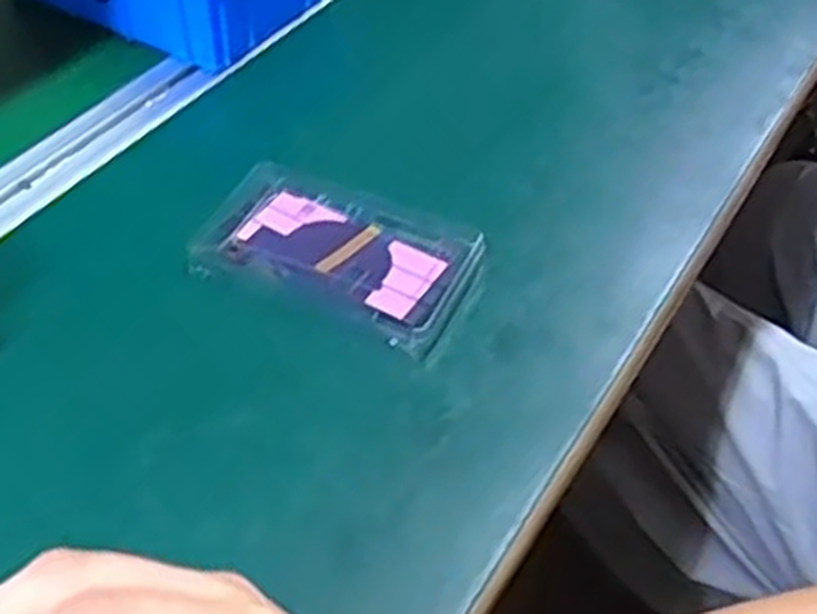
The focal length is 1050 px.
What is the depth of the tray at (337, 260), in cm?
51.6
